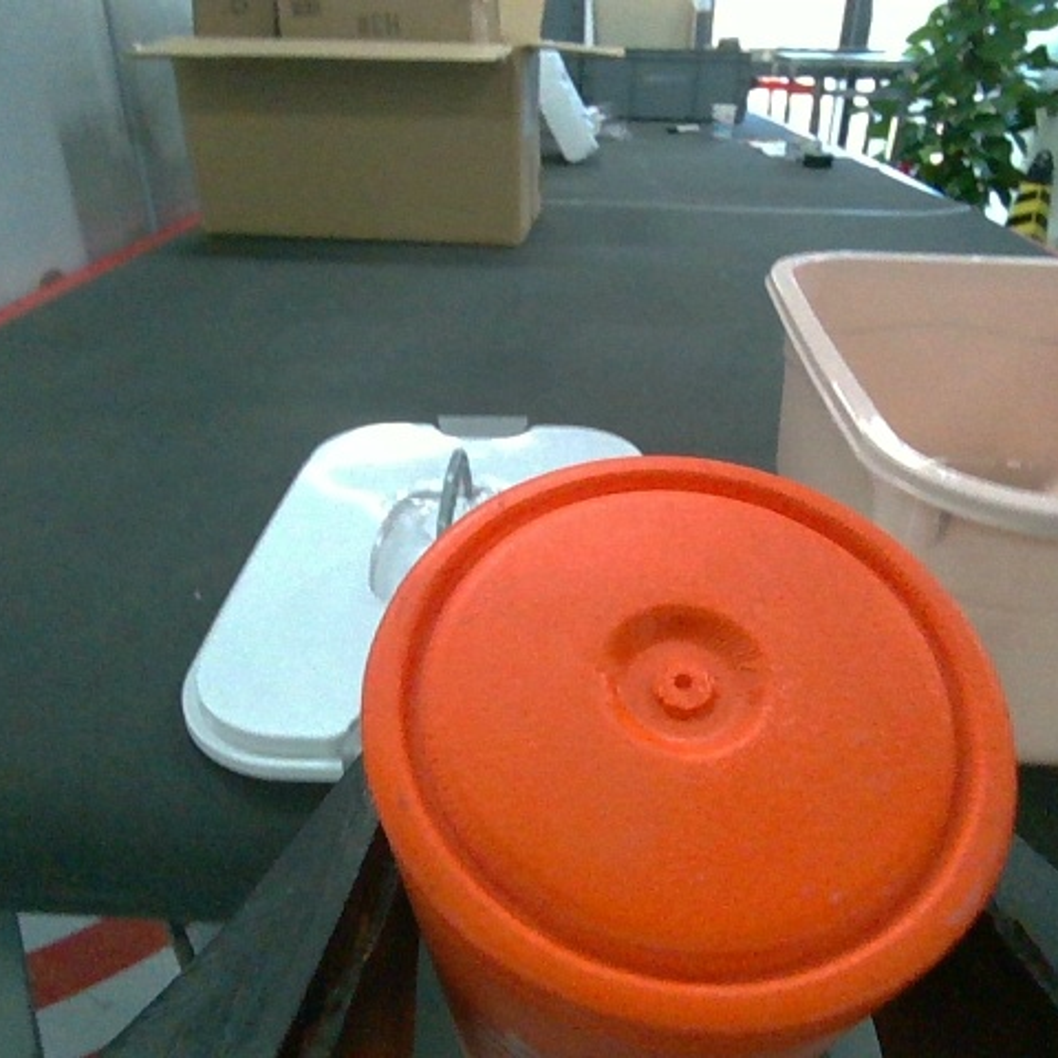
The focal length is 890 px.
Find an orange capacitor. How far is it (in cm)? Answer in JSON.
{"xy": [686, 739], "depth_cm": 6.4}
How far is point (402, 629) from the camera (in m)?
0.066
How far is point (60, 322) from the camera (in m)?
0.908
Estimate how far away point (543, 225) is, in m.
1.371
